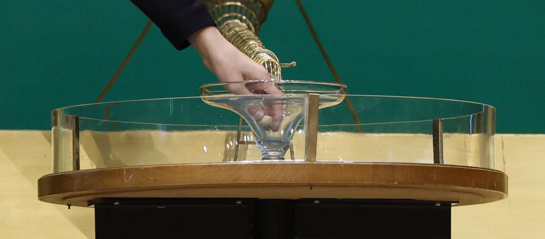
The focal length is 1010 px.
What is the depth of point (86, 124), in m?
1.54
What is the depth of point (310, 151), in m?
1.36
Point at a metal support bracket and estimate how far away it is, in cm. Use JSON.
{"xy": [438, 142], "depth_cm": 157.1}
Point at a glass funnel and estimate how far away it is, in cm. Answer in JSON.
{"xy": [271, 107], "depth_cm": 143.2}
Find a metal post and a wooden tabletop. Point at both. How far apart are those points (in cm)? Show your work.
Metal post: at (311, 128), depth ≈ 137.8 cm
Wooden tabletop: at (280, 181), depth ≈ 129.9 cm
Difference in the image plane ≈ 8.1 cm
Depth difference = 137.8 − 129.9 = 7.9 cm
Distance = √(difference in the image plane² + depth difference²) = √(8.1² + 7.9²) = 11.3 cm
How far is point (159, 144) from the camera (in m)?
1.50
